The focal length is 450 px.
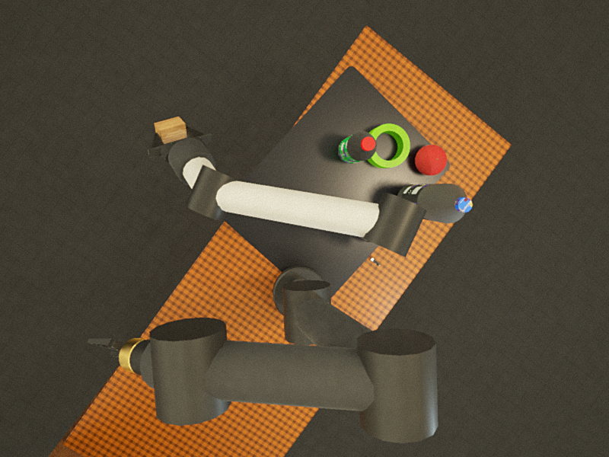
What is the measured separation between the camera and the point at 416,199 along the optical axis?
107.0cm

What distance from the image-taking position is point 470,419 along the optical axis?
209.4 cm

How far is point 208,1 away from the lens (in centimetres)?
180.7

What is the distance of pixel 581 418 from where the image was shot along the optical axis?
2.16 metres

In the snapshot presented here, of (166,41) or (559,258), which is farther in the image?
(559,258)

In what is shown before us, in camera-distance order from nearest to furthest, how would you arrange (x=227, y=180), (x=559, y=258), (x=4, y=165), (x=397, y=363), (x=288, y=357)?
(x=397, y=363), (x=288, y=357), (x=227, y=180), (x=4, y=165), (x=559, y=258)

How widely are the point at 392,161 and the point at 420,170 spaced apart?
0.08 m

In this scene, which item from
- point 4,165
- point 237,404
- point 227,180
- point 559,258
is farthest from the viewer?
point 559,258

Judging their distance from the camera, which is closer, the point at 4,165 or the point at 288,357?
the point at 288,357

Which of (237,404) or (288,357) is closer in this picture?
(288,357)

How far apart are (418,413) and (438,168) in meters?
0.71

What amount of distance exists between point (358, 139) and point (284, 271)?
39.4cm

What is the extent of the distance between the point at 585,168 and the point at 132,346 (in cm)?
208.7

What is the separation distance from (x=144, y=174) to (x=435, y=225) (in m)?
1.20

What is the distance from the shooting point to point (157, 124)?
865 millimetres

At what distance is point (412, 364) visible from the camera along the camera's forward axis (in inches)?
22.92

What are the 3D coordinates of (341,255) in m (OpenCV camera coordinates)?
(0.099, 0.073, 1.214)

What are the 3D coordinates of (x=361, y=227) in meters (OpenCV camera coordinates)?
(0.083, -0.002, 0.659)

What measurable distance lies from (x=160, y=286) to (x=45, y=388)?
2.082 ft

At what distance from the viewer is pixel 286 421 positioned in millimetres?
1239

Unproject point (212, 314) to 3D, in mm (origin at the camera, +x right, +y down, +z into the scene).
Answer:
(-244, 228, 1190)

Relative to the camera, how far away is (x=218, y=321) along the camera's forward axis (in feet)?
2.25

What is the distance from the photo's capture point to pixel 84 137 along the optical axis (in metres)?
1.80
